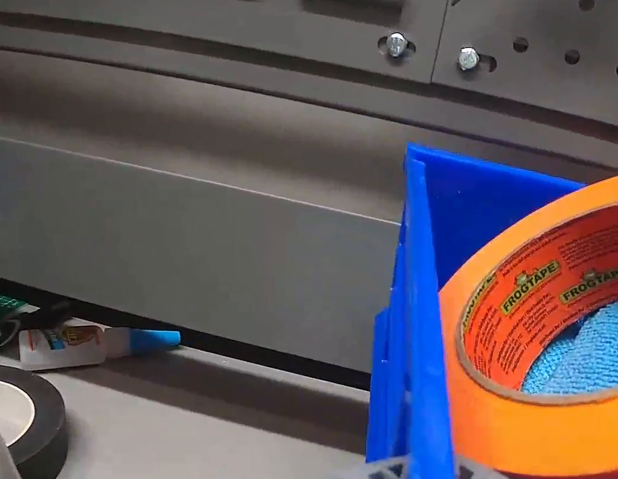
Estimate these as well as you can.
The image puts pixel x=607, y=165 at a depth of 0.269m.
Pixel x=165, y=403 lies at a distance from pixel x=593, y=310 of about 0.293m.
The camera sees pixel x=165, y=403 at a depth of 0.382m.
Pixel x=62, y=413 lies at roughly 0.317m from the camera.
